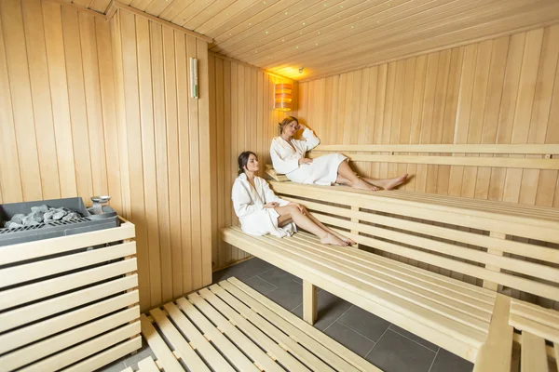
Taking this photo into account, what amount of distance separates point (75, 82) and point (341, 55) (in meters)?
2.18

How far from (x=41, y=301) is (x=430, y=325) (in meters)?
1.97

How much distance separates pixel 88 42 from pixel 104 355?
6.73ft

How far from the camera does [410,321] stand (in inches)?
50.3

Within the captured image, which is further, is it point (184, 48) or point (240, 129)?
point (240, 129)

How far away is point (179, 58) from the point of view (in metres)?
2.02

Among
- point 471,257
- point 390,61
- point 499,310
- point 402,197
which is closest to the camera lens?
point 499,310

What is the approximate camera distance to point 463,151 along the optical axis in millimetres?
2117

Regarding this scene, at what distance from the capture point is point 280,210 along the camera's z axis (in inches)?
93.9

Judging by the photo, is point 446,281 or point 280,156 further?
point 280,156

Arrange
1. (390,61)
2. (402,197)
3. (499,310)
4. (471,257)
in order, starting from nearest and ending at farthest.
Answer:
(499,310) < (471,257) < (402,197) < (390,61)

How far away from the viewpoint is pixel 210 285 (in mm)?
2393

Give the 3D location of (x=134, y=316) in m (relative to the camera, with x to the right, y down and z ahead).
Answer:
(-0.90, 0.82, 1.58)

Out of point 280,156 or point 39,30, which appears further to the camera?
point 280,156

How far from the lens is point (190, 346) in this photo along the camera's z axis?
160cm

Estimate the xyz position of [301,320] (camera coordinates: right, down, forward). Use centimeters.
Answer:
(16, 101, 189)

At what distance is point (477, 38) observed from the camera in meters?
2.02

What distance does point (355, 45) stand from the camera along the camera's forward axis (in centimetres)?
219

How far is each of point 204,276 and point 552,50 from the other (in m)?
3.23

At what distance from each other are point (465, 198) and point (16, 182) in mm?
3254

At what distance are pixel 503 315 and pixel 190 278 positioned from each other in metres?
2.16

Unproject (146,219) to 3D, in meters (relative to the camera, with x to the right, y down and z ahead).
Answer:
(-1.03, 0.26, 1.96)

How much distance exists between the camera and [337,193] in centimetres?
224
